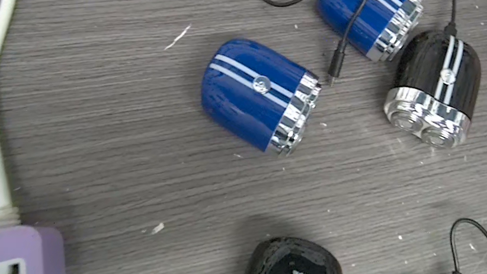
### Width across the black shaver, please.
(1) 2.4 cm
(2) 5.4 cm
2

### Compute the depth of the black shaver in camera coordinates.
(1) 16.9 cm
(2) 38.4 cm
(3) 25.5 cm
3

